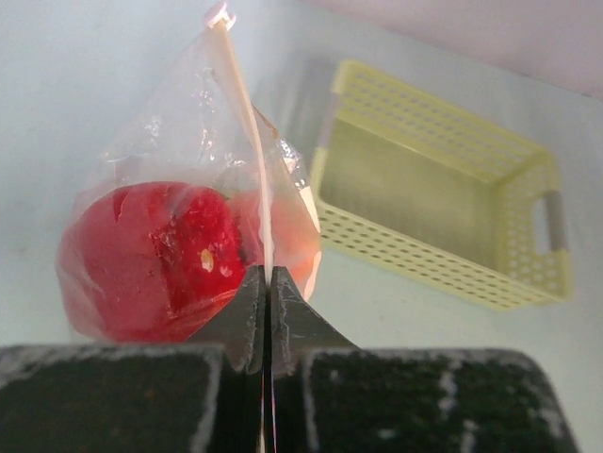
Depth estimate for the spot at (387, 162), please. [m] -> 0.531 meters from the camera.
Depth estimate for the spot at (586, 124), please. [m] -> 0.748 meters from the camera.
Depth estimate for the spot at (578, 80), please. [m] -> 0.782 meters from the camera.
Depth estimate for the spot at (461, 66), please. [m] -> 0.692 meters from the camera.
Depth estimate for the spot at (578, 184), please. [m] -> 0.658 meters from the camera.
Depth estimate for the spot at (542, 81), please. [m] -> 0.766 meters from the camera.
